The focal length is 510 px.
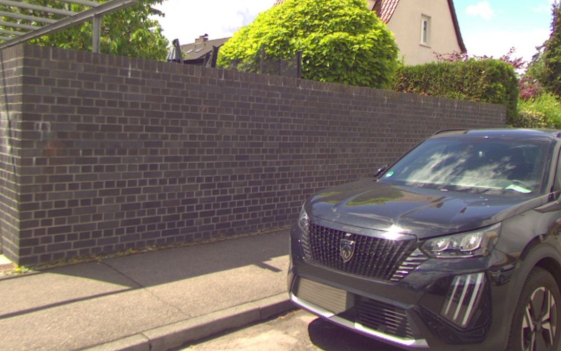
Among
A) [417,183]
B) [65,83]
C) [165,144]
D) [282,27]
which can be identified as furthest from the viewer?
[282,27]

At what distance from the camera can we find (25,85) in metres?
4.45

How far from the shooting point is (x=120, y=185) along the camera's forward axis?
5.21m

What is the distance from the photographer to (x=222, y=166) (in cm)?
614

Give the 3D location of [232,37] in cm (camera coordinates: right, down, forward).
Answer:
(-101, -282, 1056)

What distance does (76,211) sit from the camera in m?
4.87

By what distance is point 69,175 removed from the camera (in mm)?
4823

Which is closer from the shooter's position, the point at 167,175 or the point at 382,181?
the point at 382,181

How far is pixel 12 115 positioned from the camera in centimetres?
472

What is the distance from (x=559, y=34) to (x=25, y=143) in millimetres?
21312

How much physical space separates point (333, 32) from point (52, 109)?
18.9ft

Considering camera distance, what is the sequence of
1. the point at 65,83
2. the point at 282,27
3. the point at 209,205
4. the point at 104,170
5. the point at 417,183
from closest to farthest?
the point at 417,183 → the point at 65,83 → the point at 104,170 → the point at 209,205 → the point at 282,27

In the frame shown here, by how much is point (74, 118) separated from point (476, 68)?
990 centimetres

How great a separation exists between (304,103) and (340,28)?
313 centimetres

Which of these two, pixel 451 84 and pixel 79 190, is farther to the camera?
pixel 451 84

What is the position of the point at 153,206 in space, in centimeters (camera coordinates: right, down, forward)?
(-140, 32, 553)

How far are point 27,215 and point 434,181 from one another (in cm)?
359

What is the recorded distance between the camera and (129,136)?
523 cm

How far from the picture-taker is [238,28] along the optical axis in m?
10.6

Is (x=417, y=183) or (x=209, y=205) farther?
(x=209, y=205)

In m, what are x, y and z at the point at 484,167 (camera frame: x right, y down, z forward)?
(2.05, -0.09, 5.25)

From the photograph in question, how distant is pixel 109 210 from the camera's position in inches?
202

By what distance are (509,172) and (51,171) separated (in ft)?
15.9
